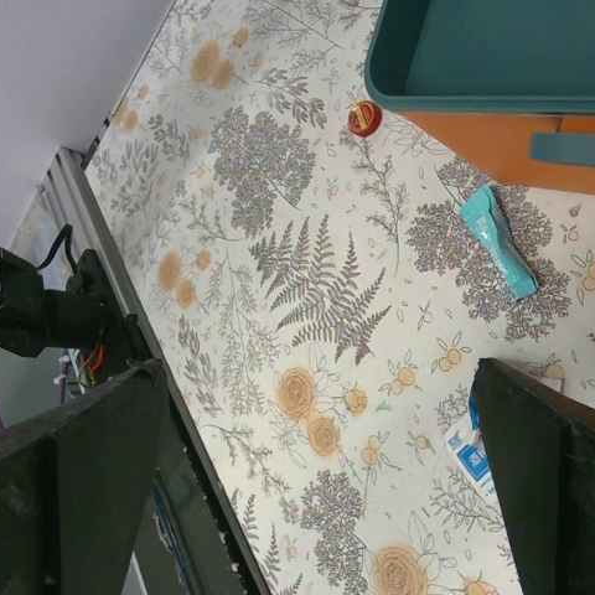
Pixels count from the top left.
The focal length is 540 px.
* **the teal packet forward offset from fingertips along the gripper's axis (cm):** 17
* **lateral correction for the teal packet (cm):** right 10
